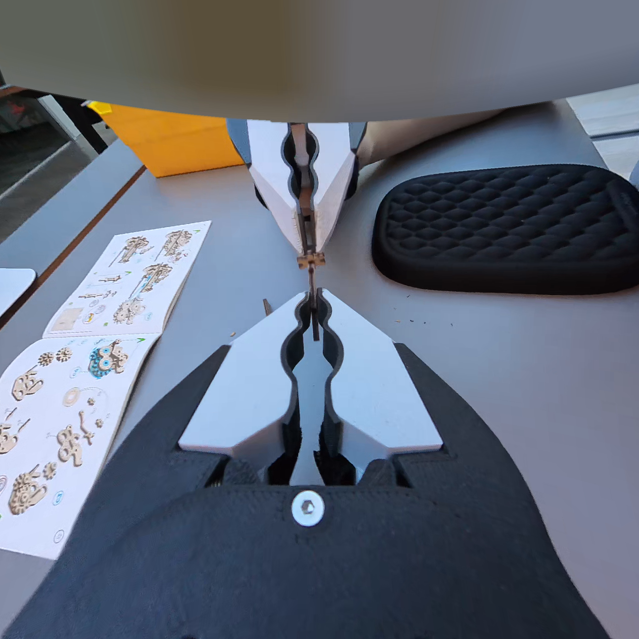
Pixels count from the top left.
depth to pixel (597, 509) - 12.5 cm
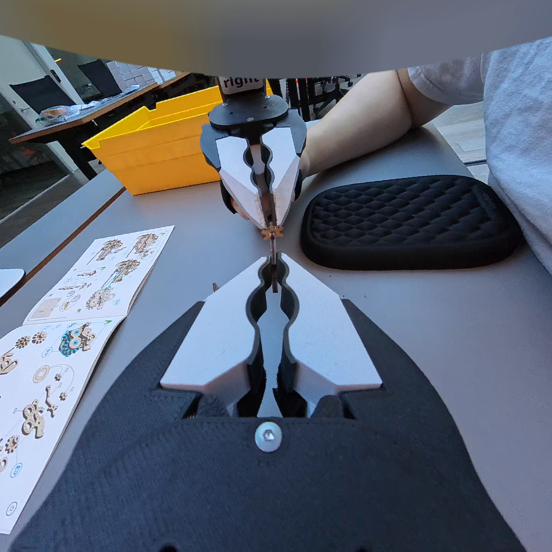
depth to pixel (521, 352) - 14.3 cm
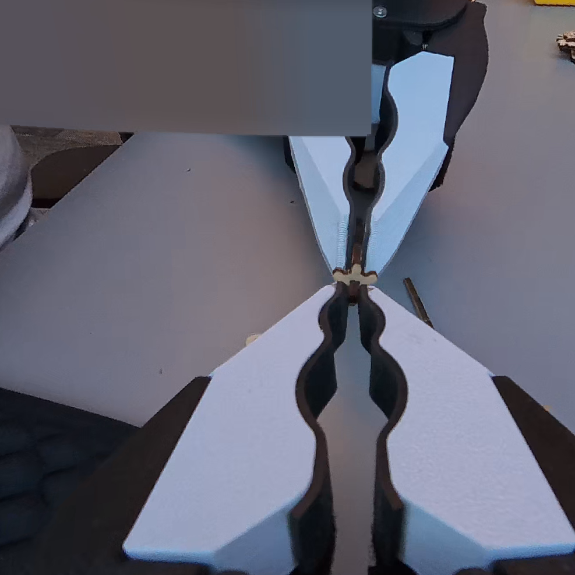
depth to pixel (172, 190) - 32.0 cm
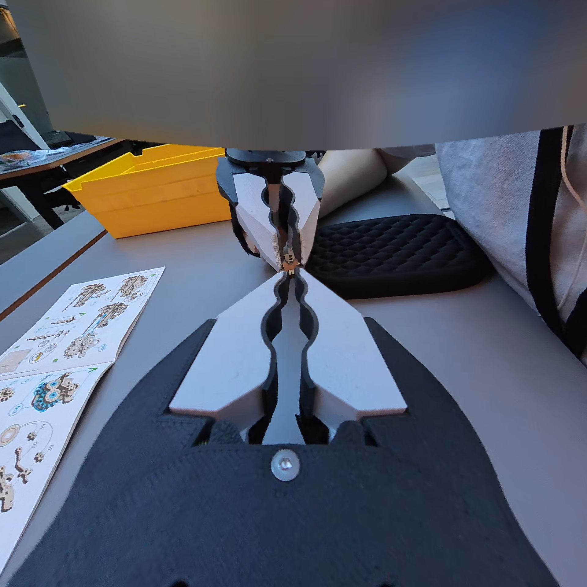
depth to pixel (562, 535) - 11.0 cm
